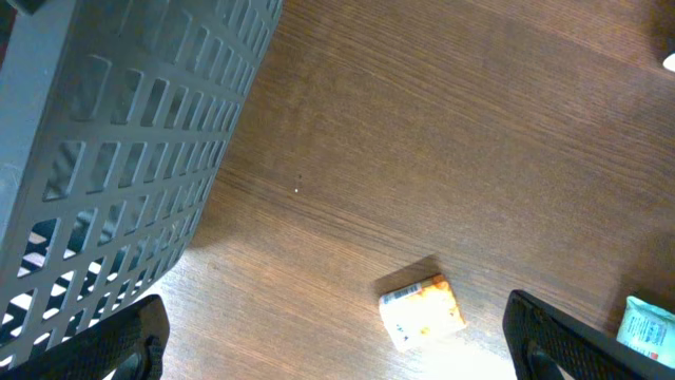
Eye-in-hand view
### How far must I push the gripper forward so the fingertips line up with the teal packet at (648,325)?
17.1 cm

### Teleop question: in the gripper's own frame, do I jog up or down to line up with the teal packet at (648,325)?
Down

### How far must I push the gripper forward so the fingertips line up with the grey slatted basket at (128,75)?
9.0 cm

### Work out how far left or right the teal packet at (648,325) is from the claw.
30.4 cm to the right

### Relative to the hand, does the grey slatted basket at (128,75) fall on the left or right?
Left

